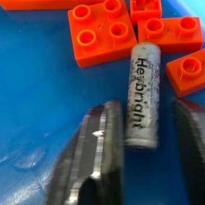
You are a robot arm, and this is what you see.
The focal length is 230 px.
<question>Need depth of the silver-grey battery at 143,94 from the camera. Use a full sentence.</question>
<answer>The silver-grey battery at 143,94 has a depth from the camera of 92 mm.</answer>
<question>How wide should I open the fingers to get around the silver-grey battery at 143,94? Use a full sentence.</question>
<answer>To fit around the silver-grey battery at 143,94, the fingers should spread 13 mm.</answer>
